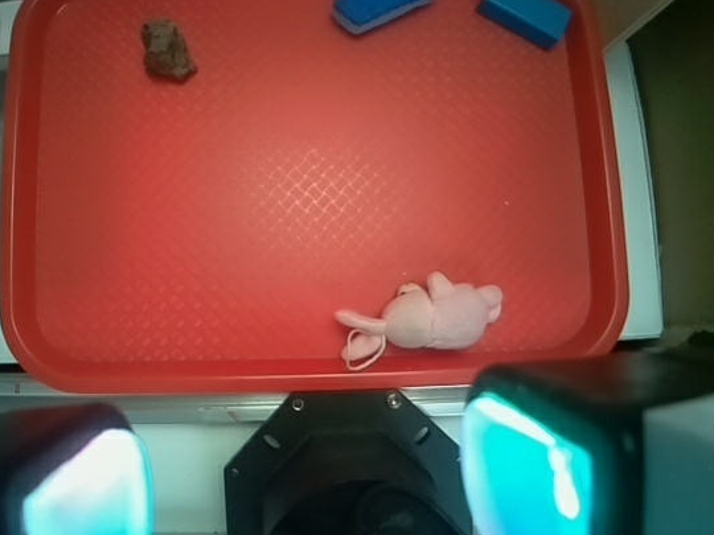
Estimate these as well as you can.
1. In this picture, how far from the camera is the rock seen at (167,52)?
Around 25.3 cm.
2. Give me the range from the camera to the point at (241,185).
Around 27.9 cm.
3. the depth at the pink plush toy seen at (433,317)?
Around 26.6 cm.
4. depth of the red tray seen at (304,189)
Around 28.4 cm.
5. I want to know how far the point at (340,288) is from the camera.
Around 28.2 cm.
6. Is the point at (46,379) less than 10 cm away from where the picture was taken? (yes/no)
No.
